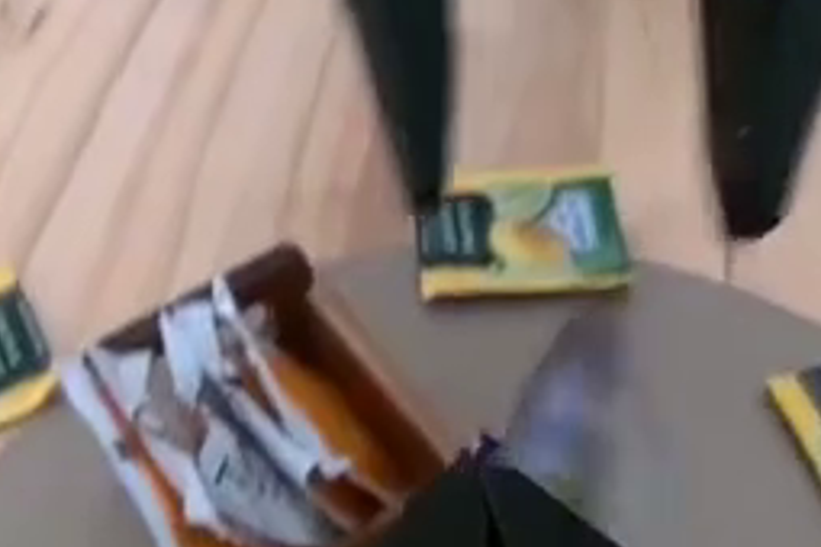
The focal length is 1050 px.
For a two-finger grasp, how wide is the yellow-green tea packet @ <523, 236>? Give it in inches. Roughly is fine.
3 in

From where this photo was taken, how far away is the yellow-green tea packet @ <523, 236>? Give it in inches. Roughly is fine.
15 in

